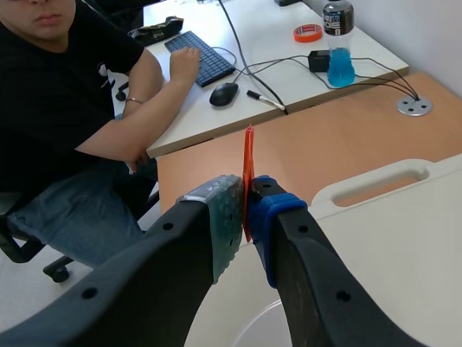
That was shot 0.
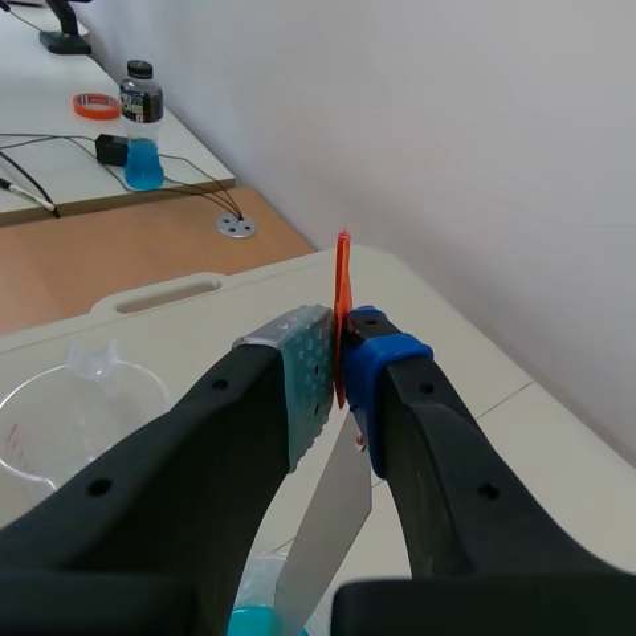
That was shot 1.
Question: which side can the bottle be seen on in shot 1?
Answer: left

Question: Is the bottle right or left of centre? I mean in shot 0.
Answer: right

